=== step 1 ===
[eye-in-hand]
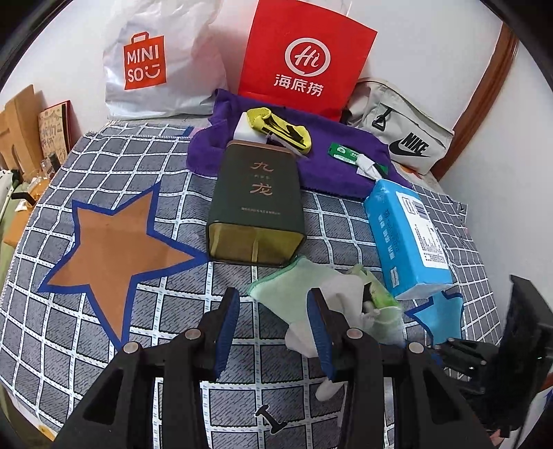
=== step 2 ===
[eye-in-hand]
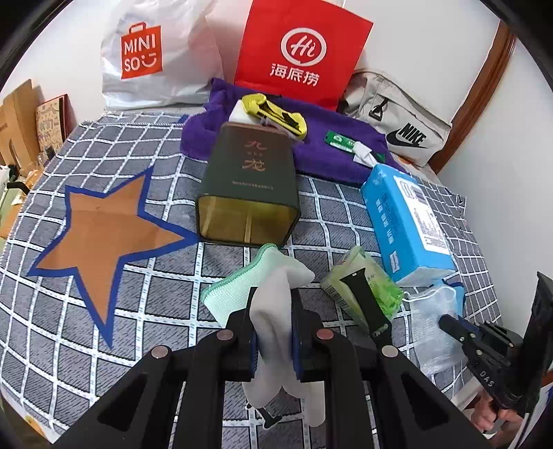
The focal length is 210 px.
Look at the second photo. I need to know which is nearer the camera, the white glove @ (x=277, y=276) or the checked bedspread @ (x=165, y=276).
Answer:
In the comparison between the white glove @ (x=277, y=276) and the checked bedspread @ (x=165, y=276), the closer to the camera is the white glove.
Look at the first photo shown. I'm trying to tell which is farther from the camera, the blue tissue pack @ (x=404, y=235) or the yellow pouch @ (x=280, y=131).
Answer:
Between the blue tissue pack @ (x=404, y=235) and the yellow pouch @ (x=280, y=131), the more distant from the lens is the yellow pouch.
